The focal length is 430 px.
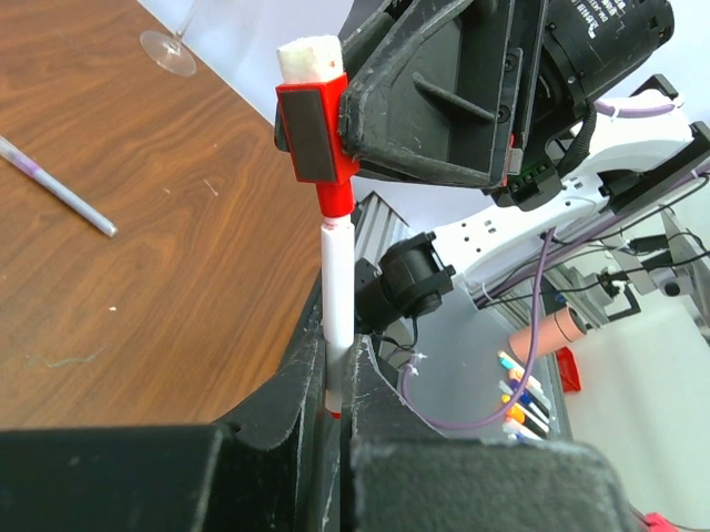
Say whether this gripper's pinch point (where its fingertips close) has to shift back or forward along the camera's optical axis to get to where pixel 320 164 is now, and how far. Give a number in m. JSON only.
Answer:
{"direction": "back", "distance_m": 0.050}

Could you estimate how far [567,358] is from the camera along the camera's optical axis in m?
2.80

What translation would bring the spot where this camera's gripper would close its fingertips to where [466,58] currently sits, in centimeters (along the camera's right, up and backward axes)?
(4.5, 9.9, -0.3)

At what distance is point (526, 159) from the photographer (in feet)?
0.90

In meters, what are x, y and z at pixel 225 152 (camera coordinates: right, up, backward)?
(-0.186, 0.160, -0.587)

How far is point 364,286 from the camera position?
24.51 inches

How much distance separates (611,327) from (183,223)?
9.712 ft

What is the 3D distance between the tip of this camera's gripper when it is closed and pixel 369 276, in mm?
496

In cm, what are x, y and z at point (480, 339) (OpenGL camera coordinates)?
(22.0, -13.0, -80.0)

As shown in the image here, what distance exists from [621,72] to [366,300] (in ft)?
1.26

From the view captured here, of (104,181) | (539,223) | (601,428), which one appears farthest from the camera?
(601,428)

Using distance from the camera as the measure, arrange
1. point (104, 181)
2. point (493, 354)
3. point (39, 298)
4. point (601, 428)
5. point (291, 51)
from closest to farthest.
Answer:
1. point (291, 51)
2. point (39, 298)
3. point (104, 181)
4. point (493, 354)
5. point (601, 428)

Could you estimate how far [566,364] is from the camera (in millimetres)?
2758

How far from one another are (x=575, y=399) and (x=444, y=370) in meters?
2.38

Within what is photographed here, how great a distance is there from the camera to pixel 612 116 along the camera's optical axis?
0.35m

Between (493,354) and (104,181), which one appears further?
(493,354)

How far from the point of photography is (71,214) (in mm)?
388

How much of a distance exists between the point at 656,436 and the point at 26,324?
8.574 feet

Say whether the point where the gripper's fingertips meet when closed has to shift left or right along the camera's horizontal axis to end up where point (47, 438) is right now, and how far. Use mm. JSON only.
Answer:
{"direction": "left", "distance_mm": 16}

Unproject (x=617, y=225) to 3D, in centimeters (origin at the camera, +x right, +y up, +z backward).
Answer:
(43.4, 7.5, -72.9)

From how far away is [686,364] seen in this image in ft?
7.36

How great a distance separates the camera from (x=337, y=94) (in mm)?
95

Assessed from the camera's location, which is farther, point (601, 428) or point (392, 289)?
point (601, 428)

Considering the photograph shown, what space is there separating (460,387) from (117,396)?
1.602 feet

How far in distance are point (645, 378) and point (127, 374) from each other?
8.939ft

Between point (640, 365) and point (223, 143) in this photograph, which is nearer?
point (223, 143)

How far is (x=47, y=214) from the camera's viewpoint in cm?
37.2
